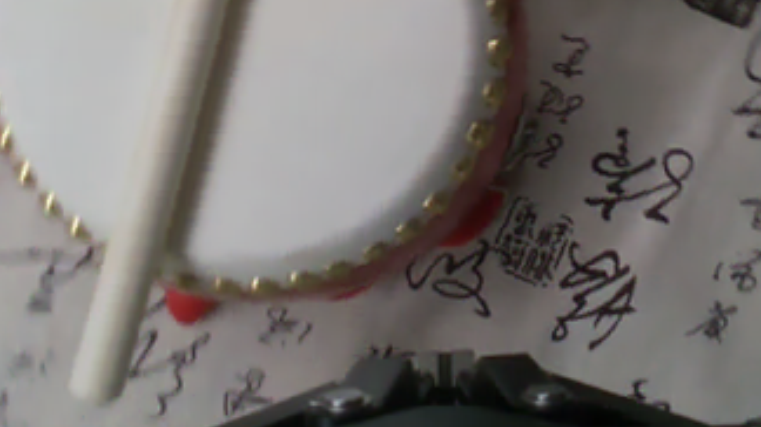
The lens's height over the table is 17 inches.
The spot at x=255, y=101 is 5 inches above the table.
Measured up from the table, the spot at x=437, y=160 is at 4 inches.
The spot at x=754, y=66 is 0 inches above the table.
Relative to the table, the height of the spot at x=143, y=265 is 5 inches.
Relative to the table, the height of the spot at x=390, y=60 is 5 inches.
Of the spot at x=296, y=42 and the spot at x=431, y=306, the spot at x=431, y=306 is lower.
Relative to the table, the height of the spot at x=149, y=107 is 5 inches.
